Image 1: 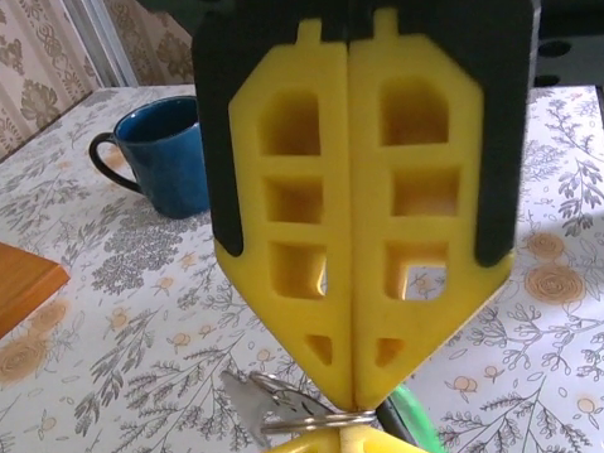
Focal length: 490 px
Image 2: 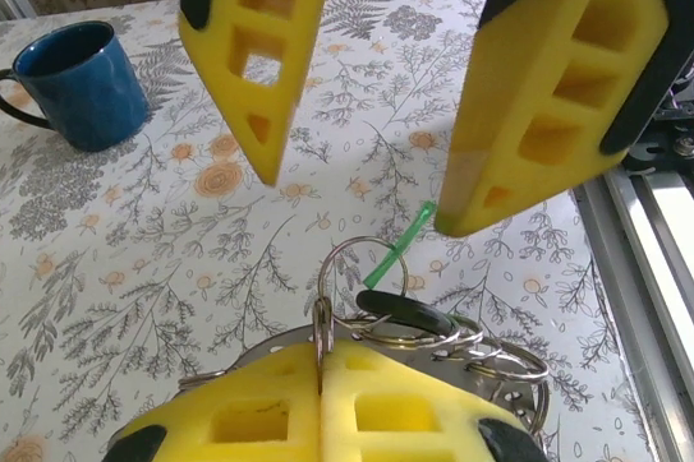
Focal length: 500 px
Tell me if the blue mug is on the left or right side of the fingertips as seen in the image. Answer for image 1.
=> left
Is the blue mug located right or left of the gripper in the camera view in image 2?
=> left
